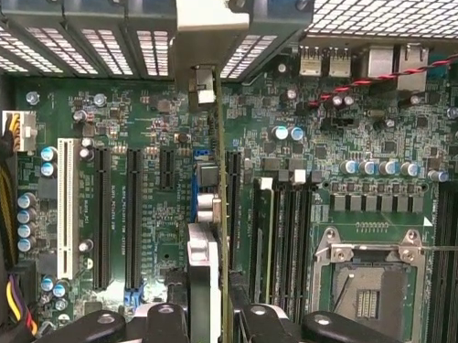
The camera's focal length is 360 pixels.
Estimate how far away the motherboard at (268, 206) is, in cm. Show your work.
Physical size ≈ 27.0 cm
Edges: (18, 202), (437, 209)
Size in the image = √((437 − 18)² + (209 − 202)²) = 419 px
Distance = focal length × physical size / size in the image = 360 × 27.0 / 419 = 23.2 cm
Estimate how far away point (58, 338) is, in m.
0.09
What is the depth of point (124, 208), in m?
0.23
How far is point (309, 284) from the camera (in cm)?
23.6
